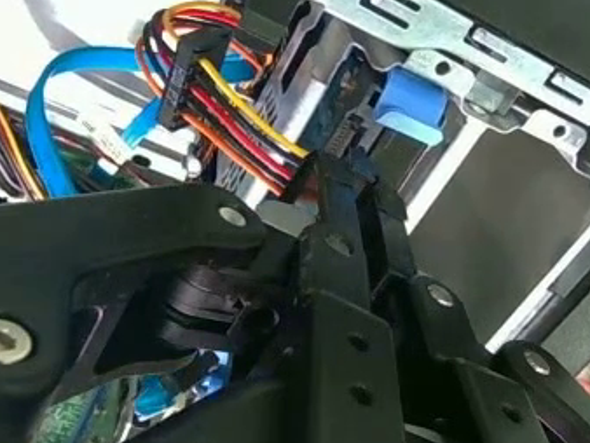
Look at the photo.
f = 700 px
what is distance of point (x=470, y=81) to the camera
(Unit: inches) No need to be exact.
6 in
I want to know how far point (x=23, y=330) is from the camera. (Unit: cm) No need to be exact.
7 cm
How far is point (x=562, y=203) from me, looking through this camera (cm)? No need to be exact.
22 cm
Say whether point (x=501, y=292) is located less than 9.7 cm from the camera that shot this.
no
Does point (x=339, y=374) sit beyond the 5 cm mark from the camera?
yes
